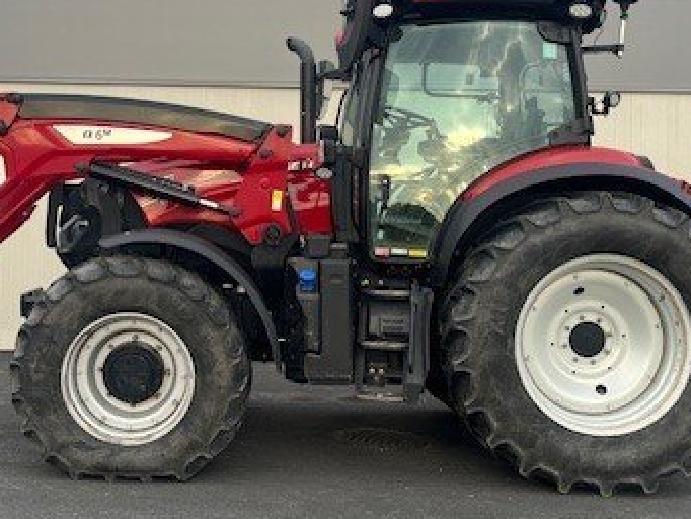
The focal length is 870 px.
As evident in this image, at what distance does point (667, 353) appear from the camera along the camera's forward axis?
14.3 feet

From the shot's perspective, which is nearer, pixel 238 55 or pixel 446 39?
pixel 446 39

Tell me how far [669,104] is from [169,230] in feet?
21.6

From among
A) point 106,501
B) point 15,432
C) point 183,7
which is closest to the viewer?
point 106,501

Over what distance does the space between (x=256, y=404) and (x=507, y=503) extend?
264 centimetres

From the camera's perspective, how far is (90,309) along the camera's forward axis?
161 inches

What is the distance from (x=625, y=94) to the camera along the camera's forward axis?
926cm

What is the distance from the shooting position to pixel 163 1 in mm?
8979

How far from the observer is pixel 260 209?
4.56m

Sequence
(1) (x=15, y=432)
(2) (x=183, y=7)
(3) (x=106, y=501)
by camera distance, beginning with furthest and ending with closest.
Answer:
(2) (x=183, y=7) → (1) (x=15, y=432) → (3) (x=106, y=501)

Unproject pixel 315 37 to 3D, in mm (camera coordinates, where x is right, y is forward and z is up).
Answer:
(-327, 9240, 2379)

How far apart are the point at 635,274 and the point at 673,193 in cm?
43

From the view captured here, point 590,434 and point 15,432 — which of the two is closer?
point 590,434

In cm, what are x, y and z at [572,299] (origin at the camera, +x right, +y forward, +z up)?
(111, 442, -19)

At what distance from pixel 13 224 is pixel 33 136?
562 mm

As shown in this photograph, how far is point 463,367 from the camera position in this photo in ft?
13.5

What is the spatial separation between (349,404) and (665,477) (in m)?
2.57

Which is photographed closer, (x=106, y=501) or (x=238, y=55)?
(x=106, y=501)

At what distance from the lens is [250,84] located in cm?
899

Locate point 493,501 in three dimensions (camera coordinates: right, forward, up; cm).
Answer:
(68, 417, -112)

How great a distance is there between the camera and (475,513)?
4.00 metres

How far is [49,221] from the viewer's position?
4.87 m

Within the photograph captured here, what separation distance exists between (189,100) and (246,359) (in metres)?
5.29
